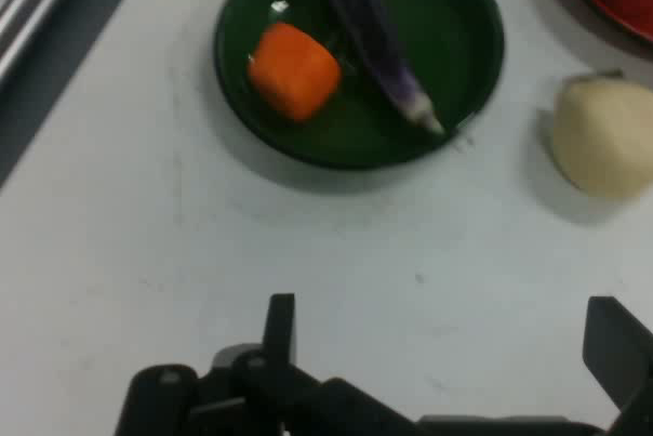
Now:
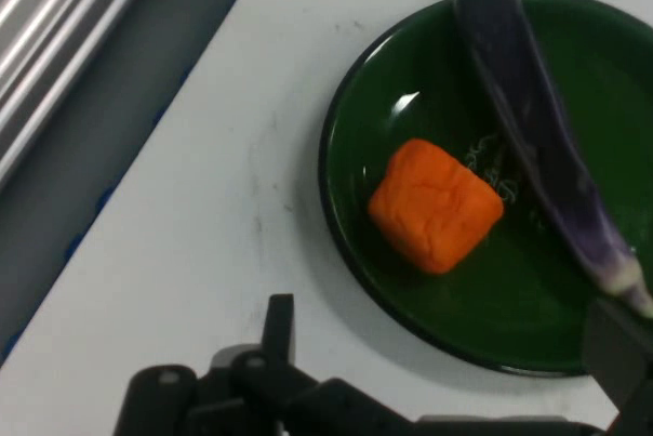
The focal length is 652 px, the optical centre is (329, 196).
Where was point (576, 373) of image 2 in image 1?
[385, 165]
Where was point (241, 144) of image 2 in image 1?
[161, 48]
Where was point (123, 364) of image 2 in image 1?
[82, 197]
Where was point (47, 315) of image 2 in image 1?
[24, 170]
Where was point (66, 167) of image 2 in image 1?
[32, 82]
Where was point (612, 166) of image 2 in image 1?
[422, 43]
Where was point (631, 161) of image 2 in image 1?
[435, 39]
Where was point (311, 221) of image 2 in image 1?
[213, 95]
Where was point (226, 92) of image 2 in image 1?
[148, 13]
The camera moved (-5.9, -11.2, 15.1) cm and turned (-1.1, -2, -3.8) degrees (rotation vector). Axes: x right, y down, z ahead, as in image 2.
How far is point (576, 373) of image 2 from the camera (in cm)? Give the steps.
In image 1: (385, 165)
Lens distortion: small
Corrected for the turn = (385, 165) rotated by (1.1, 2, 3.8) degrees = (410, 157)
Shift in y = 157 - 373 = -216 px
Pixels from centre = 157 - 196 = -39 px
Depth = (focal length × move down - pixels from centre × move ahead) / shift = (652 × (-11.2) - (-39) × 15.1) / (-216) = (-7302.4 - (-588.9)) / (-216) = -6713.5 / (-216) = 31.1 cm
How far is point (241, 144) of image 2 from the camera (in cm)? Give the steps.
In image 1: (161, 48)
Lens distortion: small
Corrected for the turn = (161, 48) rotated by (1.1, 2, 3.8) degrees = (195, 26)
Shift in y = 26 - 144 = -118 px
Pixels from centre = 26 - 196 = -170 px
Depth = (focal length × move down - pixels from centre × move ahead) / shift = (652 × (-11.2) - (-170) × 15.1) / (-118) = (-7302.4 - (-2567)) / (-118) = -4735.4 / (-118) = 40.1 cm
